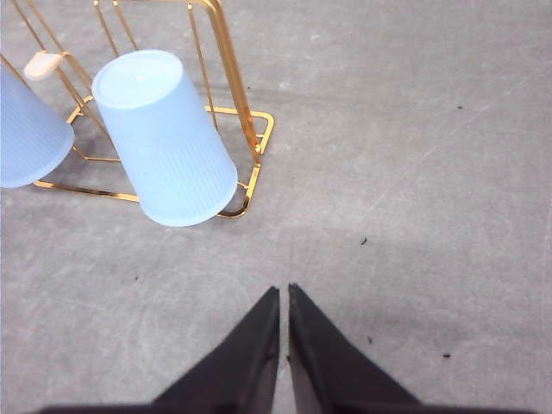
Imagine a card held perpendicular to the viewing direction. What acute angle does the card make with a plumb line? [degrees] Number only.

58

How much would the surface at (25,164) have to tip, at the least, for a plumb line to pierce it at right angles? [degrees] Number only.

77

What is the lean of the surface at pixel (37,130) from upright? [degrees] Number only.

14

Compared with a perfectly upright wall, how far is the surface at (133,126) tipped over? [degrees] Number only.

10

